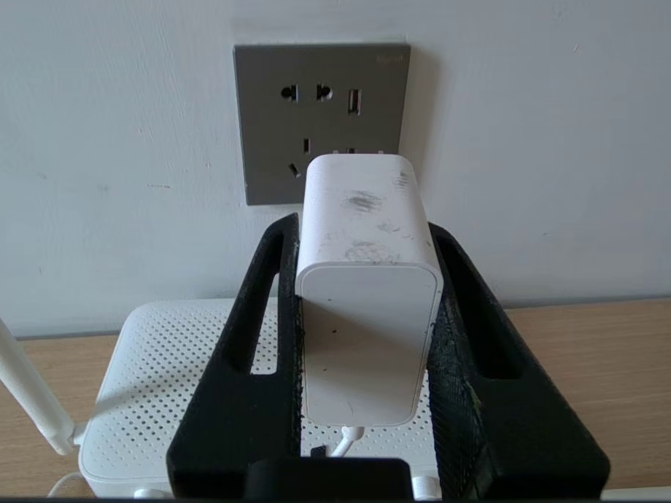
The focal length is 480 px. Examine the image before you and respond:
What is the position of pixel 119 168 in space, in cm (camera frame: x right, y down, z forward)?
(-12.0, -4.6, 25.8)

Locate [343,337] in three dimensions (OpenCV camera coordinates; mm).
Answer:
(2, 19, 106)

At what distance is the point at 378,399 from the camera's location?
0.12m

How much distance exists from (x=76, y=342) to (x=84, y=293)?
3.7cm

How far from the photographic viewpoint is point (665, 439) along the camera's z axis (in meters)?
0.28

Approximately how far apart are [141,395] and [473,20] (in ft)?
0.85

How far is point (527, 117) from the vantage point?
271mm

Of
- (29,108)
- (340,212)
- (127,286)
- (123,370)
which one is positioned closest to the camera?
(340,212)

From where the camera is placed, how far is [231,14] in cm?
21.9

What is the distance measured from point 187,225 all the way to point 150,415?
110mm

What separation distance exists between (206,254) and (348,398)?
205 mm

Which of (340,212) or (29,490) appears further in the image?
(29,490)

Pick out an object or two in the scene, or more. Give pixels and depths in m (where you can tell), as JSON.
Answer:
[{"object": "router", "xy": [156, 380], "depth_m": 0.259}, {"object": "thin white cord", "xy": [346, 440]}, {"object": "socket", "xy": [287, 167], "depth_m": 0.260}, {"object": "adapter", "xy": [367, 276], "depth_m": 0.096}]

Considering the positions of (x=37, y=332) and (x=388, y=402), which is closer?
(x=388, y=402)

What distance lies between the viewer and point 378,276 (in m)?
0.10

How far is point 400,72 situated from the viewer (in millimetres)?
238

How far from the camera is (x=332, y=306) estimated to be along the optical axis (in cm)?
10.1

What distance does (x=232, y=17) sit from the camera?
22.0 cm
